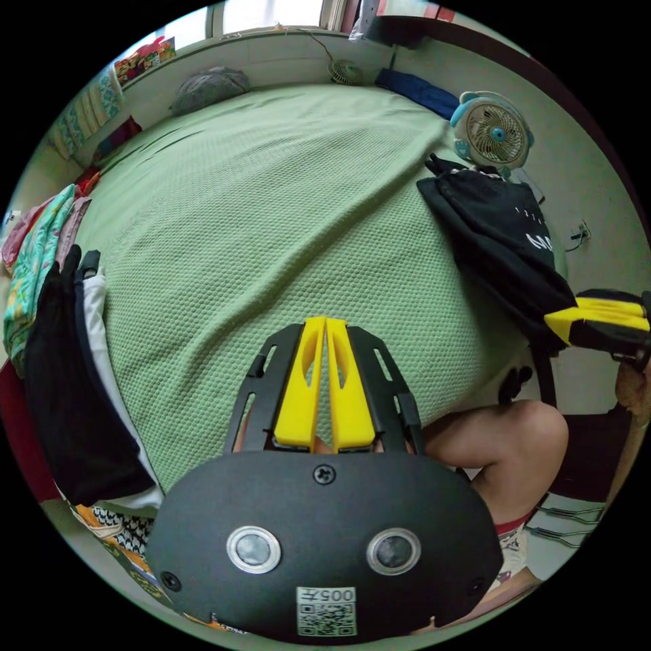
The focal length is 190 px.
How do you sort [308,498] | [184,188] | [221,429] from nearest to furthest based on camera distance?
1. [308,498]
2. [221,429]
3. [184,188]

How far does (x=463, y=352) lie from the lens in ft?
0.74

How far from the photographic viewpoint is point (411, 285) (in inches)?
9.25

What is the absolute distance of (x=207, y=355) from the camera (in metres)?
0.19

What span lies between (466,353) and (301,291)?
0.24 meters

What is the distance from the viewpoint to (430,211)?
0.26 metres

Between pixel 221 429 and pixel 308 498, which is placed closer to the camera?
pixel 308 498

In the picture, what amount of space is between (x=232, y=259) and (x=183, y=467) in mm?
285

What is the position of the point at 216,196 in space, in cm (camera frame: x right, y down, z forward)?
(-18.3, -21.5, 22.9)

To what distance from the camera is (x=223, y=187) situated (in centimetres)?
23.5

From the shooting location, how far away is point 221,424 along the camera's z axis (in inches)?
7.27

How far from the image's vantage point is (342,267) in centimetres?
23.0

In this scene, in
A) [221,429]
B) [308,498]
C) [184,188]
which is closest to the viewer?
[308,498]

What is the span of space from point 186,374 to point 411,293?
300 mm

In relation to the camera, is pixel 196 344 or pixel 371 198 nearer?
pixel 196 344

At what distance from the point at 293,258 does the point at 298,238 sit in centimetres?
3.6

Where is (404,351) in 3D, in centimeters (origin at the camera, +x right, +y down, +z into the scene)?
(8.9, 2.6, 21.6)

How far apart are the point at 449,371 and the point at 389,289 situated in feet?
0.44

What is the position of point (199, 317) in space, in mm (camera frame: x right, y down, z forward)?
(-157, -14, 198)

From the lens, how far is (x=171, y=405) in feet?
0.58

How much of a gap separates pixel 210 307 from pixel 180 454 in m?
0.20

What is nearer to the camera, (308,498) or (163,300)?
(308,498)

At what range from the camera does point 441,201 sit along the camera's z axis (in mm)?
235
